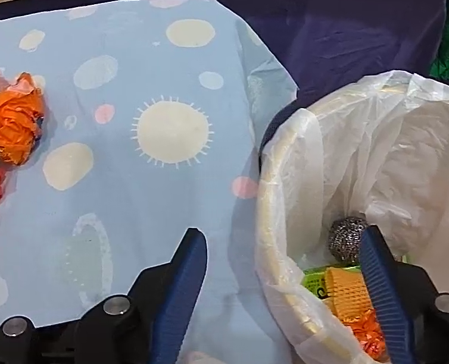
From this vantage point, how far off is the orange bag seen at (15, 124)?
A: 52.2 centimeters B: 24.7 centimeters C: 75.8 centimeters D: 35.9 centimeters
B: 24.7 centimeters
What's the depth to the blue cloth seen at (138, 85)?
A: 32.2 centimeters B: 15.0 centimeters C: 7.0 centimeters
A: 32.2 centimeters
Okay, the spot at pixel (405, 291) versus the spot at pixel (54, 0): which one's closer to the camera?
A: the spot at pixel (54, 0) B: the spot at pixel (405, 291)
B: the spot at pixel (405, 291)
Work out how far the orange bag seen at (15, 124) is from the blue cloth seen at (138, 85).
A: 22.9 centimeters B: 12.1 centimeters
B: 12.1 centimeters
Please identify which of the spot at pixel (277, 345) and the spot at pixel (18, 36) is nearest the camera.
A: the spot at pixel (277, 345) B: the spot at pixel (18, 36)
A: the spot at pixel (277, 345)
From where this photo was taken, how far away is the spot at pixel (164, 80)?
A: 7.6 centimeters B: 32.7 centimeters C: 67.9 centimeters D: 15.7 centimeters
B: 32.7 centimeters
